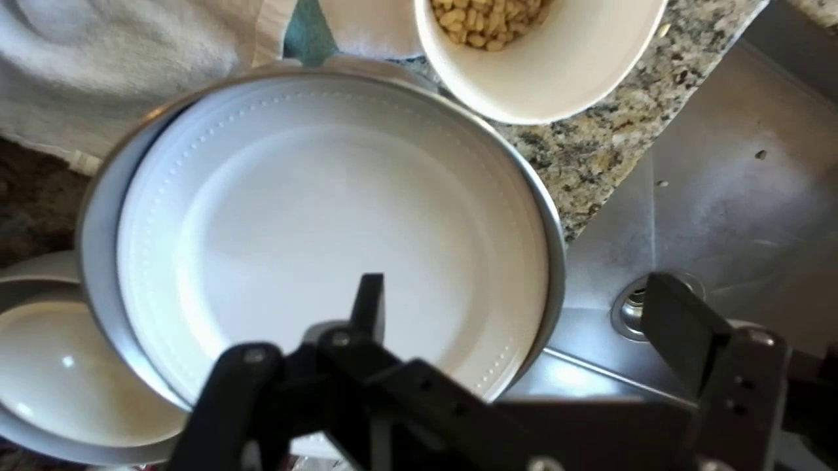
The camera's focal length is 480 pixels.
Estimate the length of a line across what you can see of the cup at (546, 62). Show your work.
Physical size ≈ 7.3 cm
Edge pixels: (429, 62), (636, 62)
Apparent size = 636 - 429 = 207 px
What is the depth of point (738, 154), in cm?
48.9
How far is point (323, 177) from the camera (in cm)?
19.5
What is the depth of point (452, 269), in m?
0.214
